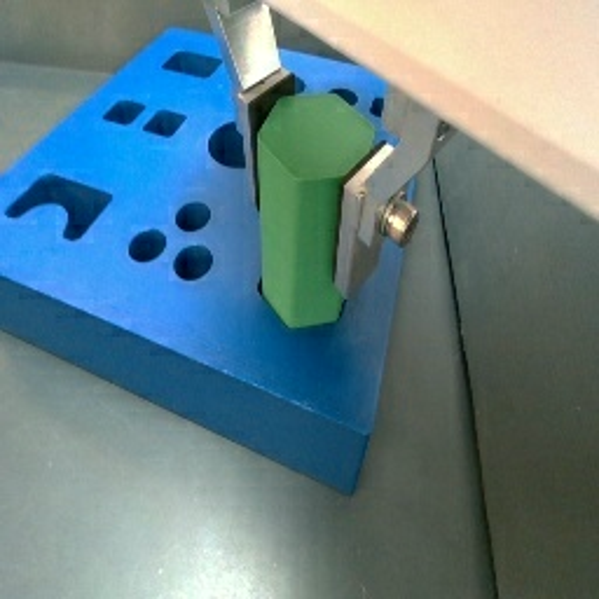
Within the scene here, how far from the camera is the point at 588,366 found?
0.15 metres

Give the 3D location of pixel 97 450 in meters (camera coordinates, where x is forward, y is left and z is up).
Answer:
(0.183, 0.099, -0.057)

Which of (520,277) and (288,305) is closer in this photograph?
(288,305)

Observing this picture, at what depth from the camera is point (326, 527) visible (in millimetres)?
166

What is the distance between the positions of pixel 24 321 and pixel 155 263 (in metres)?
0.08

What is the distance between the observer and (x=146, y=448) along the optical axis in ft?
0.60

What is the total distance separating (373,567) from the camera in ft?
0.52

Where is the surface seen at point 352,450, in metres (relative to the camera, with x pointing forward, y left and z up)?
(0.148, -0.024, -0.046)

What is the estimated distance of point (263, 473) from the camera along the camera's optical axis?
0.18 meters

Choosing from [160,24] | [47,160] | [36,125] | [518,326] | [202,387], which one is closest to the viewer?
[202,387]

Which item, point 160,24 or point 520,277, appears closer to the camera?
point 520,277

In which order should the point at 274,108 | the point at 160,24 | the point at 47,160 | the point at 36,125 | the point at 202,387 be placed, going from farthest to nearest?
the point at 160,24
the point at 36,125
the point at 47,160
the point at 202,387
the point at 274,108

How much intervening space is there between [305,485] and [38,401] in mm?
147

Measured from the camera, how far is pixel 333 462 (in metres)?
0.16

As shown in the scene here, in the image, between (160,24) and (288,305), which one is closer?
(288,305)

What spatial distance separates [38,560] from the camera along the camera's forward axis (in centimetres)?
15.8

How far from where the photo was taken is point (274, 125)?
0.416 ft

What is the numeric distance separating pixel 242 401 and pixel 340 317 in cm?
5.1

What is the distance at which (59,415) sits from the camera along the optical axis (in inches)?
7.56

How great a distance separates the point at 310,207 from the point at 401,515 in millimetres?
119

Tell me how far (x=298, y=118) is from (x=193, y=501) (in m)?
0.14

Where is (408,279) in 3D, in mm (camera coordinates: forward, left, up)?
(243, -77, 10)

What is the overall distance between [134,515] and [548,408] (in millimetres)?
191
